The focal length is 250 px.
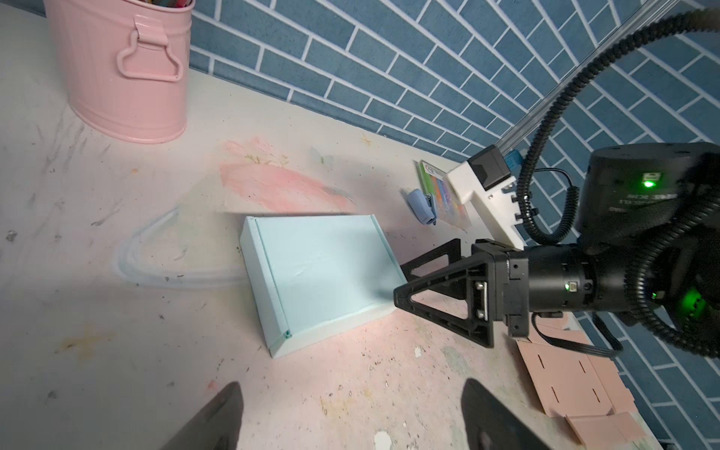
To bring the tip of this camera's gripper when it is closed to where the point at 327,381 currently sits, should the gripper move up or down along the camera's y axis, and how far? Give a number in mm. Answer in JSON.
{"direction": "down", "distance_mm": 64}

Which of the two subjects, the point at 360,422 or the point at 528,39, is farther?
the point at 528,39

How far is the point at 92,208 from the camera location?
20.4 centimetres

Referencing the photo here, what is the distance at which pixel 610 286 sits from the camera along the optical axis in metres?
0.201

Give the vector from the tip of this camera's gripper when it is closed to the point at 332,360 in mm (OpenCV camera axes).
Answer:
(-16, 51, 147)

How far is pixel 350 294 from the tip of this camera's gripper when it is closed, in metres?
0.143

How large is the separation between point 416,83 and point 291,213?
40.9 cm

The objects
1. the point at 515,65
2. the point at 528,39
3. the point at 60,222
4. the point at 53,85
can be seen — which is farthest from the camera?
the point at 515,65

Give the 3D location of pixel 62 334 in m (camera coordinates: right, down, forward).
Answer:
(-0.184, 0.052, 0.160)

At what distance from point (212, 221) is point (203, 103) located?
176 millimetres

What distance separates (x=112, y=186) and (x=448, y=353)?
0.392 metres

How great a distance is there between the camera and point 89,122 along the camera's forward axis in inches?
9.22

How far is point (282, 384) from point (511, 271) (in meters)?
0.202

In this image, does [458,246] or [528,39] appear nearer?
[458,246]

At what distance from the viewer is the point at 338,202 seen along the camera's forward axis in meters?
0.365

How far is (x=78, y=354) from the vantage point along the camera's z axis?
0.159 meters

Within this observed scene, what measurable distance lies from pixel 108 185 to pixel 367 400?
0.294 m

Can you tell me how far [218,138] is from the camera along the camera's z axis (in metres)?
0.310

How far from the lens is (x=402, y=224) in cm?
41.8

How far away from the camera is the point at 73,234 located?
0.189 metres

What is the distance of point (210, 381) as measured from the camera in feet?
0.610

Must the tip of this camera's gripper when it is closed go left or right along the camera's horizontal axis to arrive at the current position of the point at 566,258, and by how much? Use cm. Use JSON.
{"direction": "right", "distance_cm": 18.5}

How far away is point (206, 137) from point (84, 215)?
0.482 ft

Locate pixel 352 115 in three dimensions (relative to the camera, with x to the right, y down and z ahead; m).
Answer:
(0.003, -0.259, 0.537)

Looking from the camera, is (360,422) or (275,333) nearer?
(275,333)

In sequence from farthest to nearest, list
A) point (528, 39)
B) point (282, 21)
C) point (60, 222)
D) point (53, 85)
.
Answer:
point (528, 39)
point (282, 21)
point (53, 85)
point (60, 222)

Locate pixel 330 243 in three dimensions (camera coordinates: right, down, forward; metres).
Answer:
(-0.020, -0.002, 0.257)
